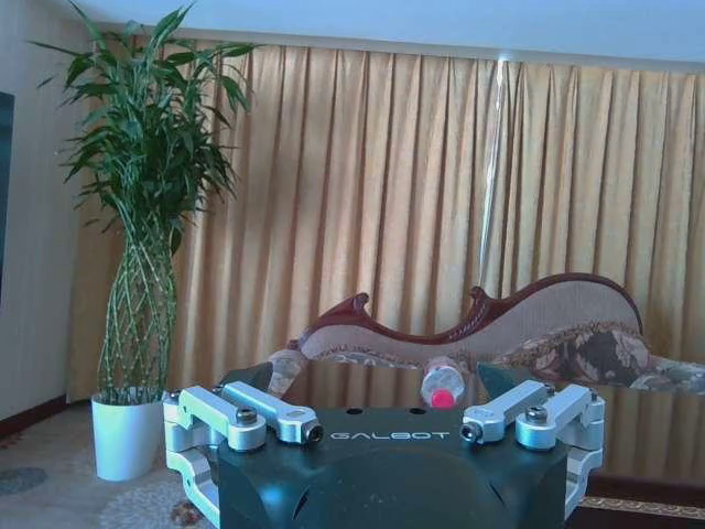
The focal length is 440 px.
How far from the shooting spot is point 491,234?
263.5cm

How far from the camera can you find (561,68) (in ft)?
8.749

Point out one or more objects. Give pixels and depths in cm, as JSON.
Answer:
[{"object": "bottle", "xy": [443, 385], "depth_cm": 66.7}]

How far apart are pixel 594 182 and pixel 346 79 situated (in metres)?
1.657

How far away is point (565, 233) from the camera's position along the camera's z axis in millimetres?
2662

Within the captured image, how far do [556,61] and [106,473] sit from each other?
327.4 centimetres

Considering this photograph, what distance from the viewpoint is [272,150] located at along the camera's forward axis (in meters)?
2.677

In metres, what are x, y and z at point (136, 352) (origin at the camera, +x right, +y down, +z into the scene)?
(-1.008, 0.377, 1.995)

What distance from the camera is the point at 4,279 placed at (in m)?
2.184

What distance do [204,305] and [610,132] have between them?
2.733 metres

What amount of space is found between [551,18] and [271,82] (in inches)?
62.28

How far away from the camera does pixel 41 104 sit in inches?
90.91

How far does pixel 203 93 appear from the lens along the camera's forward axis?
2.659m

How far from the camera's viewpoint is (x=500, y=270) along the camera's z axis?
8.695 feet

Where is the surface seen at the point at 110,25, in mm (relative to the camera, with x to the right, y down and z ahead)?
(-1393, -1402, 2460)

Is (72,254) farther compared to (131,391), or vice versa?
(72,254)

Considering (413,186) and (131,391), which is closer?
(131,391)
